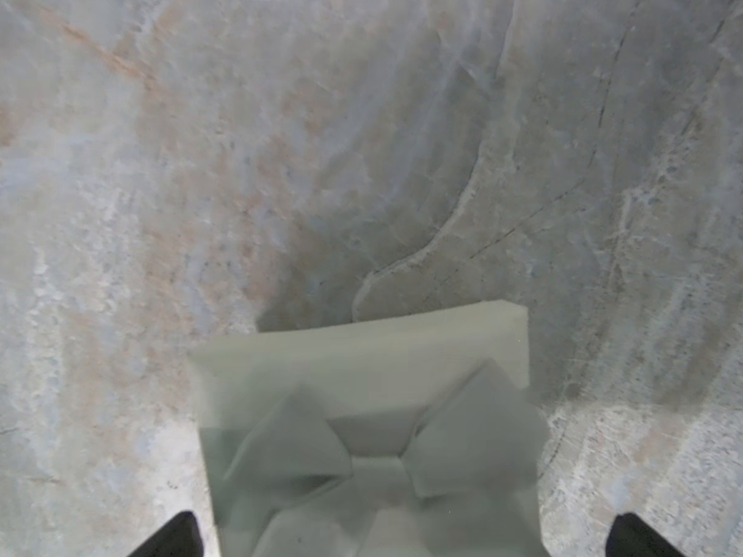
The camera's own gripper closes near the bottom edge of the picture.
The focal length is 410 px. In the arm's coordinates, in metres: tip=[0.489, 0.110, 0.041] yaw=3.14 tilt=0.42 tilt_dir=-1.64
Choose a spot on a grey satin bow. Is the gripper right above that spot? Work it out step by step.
Grey satin bow: pixel (304, 498)
Spot straight below the gripper: (401, 539)
Error right in the image ≈ -0.020 m
Error up in the image ≈ 0.012 m
Image right, in the arm's axes = (cos(yaw), sin(yaw)) = (cos(3.14), sin(3.14)) = (-1.000, 0.002)
Image up, in the arm's axes = (-sin(yaw), cos(yaw)) = (-0.002, -1.000)
Move = error right × image right + error up × image up = -0.020 × (-1.000, 0.002) + 0.012 × (-0.002, -1.000) = (0.020, -0.012) m
Goal = tip + move = (0.489, 0.110) + (0.020, -0.012) = (0.509, 0.098) m
Distance to move = √(0.020² + (-0.012)²) = 0.023 m
Lined up (within 0.02 m)? 0.023 ≥ 0.02, so no
